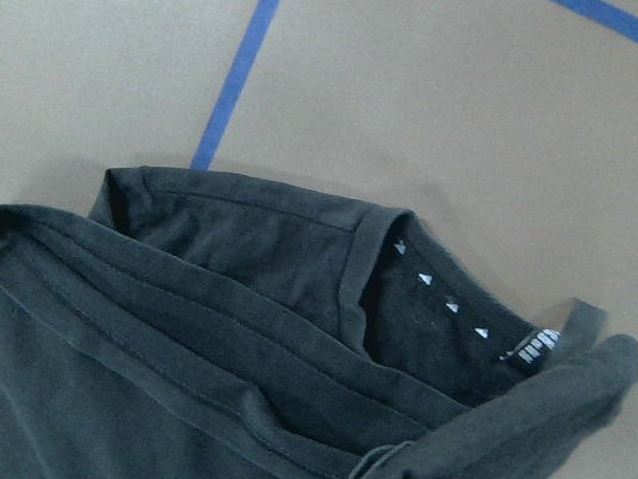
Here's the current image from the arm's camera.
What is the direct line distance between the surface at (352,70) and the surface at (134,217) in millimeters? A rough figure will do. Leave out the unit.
138

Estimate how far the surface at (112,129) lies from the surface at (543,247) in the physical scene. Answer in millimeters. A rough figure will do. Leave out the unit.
237

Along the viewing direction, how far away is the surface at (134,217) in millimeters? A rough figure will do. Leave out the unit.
299

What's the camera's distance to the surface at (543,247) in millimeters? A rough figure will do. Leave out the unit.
285

